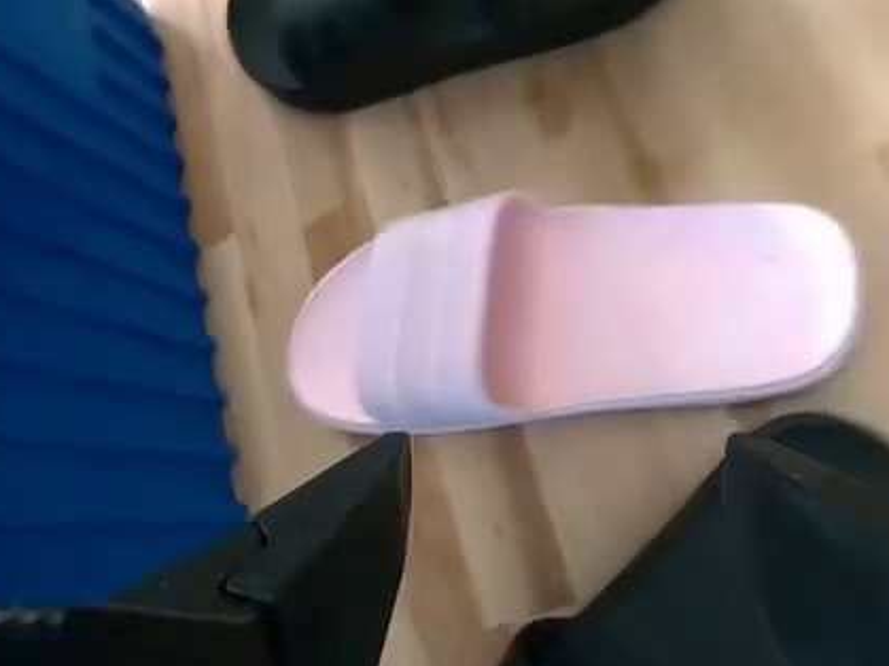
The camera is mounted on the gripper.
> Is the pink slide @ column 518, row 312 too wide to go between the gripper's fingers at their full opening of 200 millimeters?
no
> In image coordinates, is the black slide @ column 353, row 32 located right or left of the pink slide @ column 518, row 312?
left
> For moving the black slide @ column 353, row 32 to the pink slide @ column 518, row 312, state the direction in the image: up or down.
down
